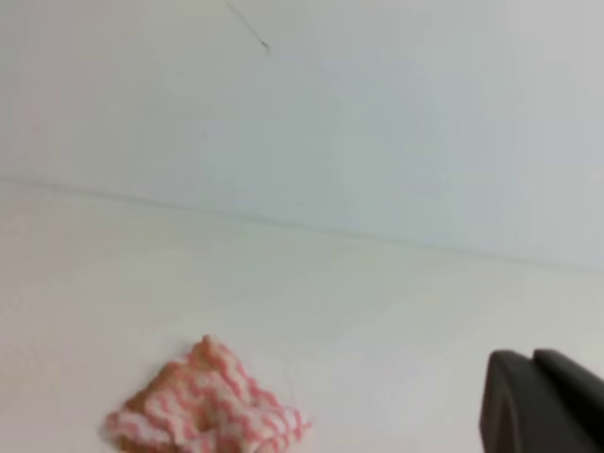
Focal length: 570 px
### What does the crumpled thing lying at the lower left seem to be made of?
It seems to be made of soft woven fabric.

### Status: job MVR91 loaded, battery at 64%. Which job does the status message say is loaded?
MVR91

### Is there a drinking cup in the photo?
No, there isn't.

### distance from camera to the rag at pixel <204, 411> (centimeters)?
40.2 centimetres

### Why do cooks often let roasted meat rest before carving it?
Resting helps the meat hold on to its juices when it is cut.

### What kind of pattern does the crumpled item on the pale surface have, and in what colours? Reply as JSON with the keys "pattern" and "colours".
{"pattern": "checked", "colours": ["red", "white"]}

